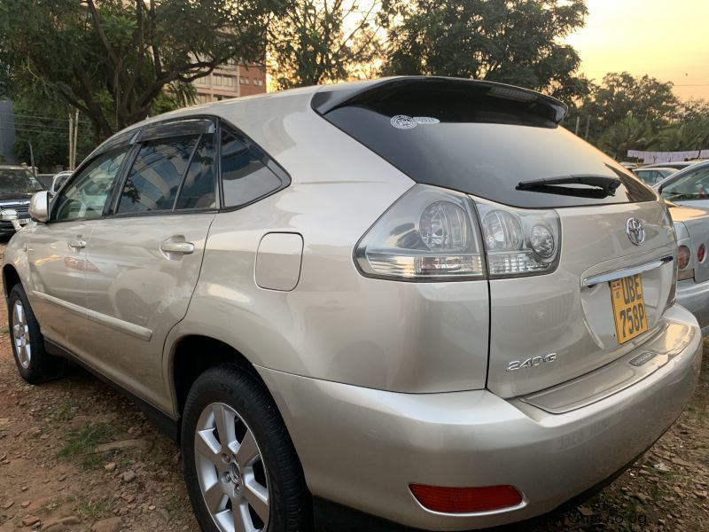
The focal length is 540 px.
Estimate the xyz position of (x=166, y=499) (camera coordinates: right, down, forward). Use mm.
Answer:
(-829, 1028, 2375)

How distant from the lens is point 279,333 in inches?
60.0

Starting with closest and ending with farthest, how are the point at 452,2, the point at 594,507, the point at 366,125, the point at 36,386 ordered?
1. the point at 366,125
2. the point at 594,507
3. the point at 36,386
4. the point at 452,2

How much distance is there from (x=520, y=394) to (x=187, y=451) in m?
1.26

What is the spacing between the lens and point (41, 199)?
328 centimetres

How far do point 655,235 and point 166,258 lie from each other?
5.84 feet

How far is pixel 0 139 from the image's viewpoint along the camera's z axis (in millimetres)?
57531

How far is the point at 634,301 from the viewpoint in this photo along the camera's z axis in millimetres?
1771

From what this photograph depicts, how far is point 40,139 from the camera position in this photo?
5488 cm

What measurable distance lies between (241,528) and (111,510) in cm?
84

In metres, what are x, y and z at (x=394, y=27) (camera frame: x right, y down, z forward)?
(1.22, -7.25, 16.39)

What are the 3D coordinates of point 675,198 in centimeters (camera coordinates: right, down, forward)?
(279, -59, 468)

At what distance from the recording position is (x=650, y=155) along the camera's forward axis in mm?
35812

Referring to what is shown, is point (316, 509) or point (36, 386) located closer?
point (316, 509)

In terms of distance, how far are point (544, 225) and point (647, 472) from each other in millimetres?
1697

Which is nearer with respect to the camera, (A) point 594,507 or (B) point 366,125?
(B) point 366,125

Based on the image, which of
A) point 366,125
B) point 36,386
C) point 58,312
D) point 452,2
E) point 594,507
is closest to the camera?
point 366,125

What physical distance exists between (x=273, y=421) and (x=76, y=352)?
6.12ft

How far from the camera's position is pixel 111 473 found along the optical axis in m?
2.57

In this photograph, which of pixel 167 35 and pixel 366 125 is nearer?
pixel 366 125

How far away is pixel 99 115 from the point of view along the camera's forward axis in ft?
51.4

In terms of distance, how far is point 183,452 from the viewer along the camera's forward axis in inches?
79.9

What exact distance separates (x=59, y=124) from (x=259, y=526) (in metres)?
62.3
